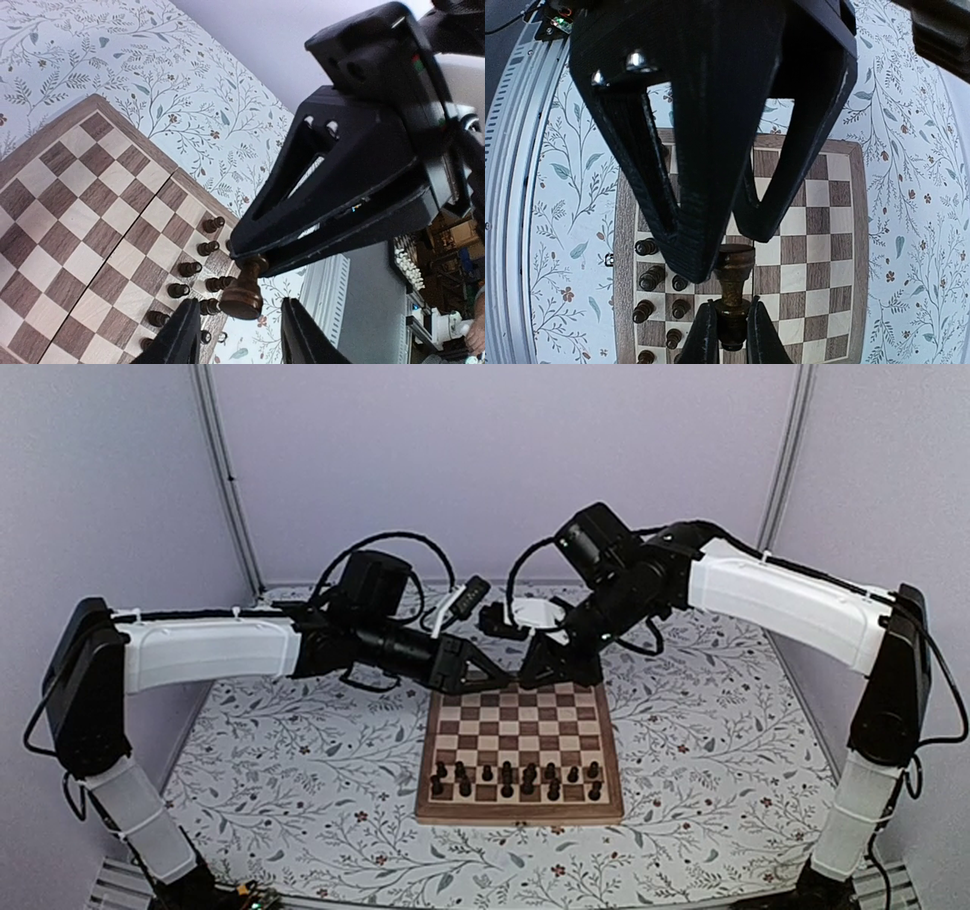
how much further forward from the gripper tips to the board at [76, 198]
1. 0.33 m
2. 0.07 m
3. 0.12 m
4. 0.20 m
3
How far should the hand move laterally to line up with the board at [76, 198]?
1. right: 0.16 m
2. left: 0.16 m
2
